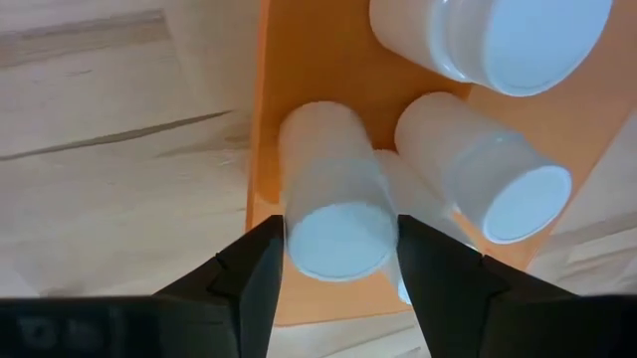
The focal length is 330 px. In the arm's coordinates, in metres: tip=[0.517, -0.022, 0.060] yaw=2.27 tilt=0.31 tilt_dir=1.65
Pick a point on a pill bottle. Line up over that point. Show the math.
Pill bottle: pixel (333, 213)
Spot straight below the gripper: (346, 231)
Error right in the picture ≈ -0.007 m
Error up in the picture ≈ 0.015 m
Picture right, in the arm's axes = (cos(yaw), sin(yaw)) = (cos(2.27), sin(2.27)) = (-0.644, 0.765)
Picture up, in the arm's axes = (-sin(yaw), cos(yaw)) = (-0.765, -0.644)
Move = error right × picture right + error up × picture up = -0.007 × (-0.644, 0.765) + 0.015 × (-0.765, -0.644) = (-0.007, -0.015) m
Goal = tip + move = (0.517, -0.022) + (-0.007, -0.015) = (0.510, -0.037) m
Length of the move = √((-0.007)² + (-0.015)²) = 0.017 m
Already lined up (within 0.02 m)? 0.017 < 0.02, so yes
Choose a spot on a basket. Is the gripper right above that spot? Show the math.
Basket: pixel (328, 60)
Spot straight below the gripper: (346, 231)
Error right in the picture ≈ 0.012 m, ignoring height (the point only appears left of the landing spot because of the viewpoint)
Error up in the picture ≈ 0.044 m
Picture right, in the arm's axes = (cos(yaw), sin(yaw)) = (cos(2.27), sin(2.27)) = (-0.644, 0.765)
Picture up, in the arm's axes = (-sin(yaw), cos(yaw)) = (-0.765, -0.644)
Move = error right × picture right + error up × picture up = 0.012 × (-0.644, 0.765) + 0.044 × (-0.765, -0.644) = (-0.041, -0.019) m
Goal = tip + move = (0.517, -0.022) + (-0.041, -0.019) = (0.476, -0.041) m
Length of the move = √((-0.041)² + (-0.019)²) = 0.045 m
Lined up (within 0.02 m)? 0.045 ≥ 0.02, so no
